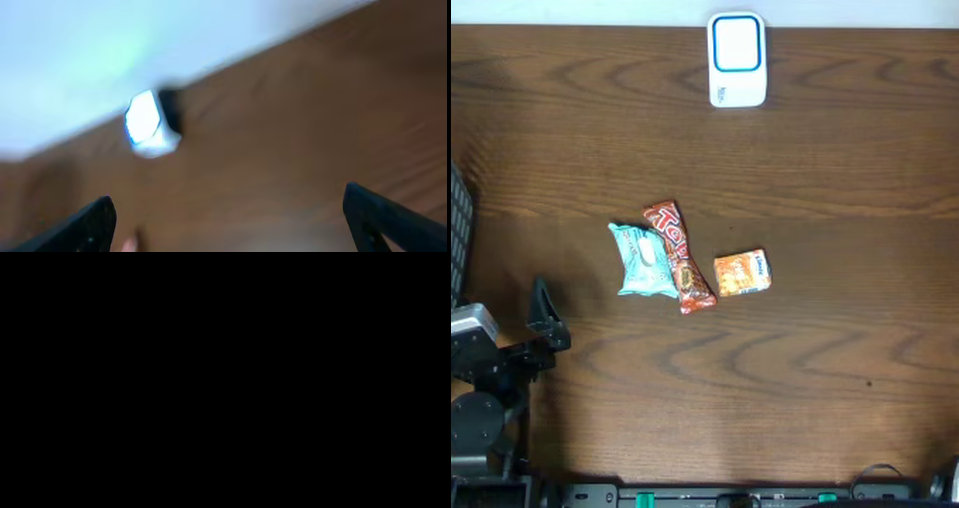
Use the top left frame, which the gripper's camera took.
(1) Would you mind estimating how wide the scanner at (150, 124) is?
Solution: Just about 125 millimeters.
